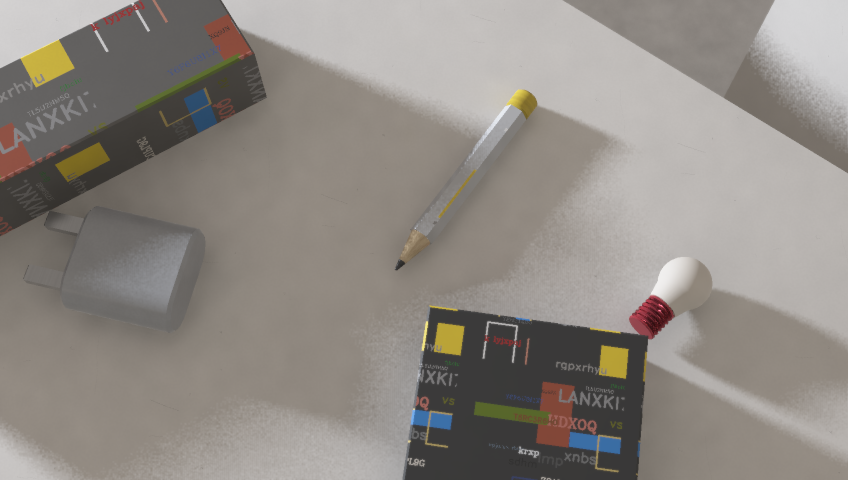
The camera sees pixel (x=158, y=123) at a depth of 425 millimetres.
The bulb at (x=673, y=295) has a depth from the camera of 406 millimetres.
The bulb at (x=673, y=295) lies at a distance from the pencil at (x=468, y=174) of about 90 millimetres.
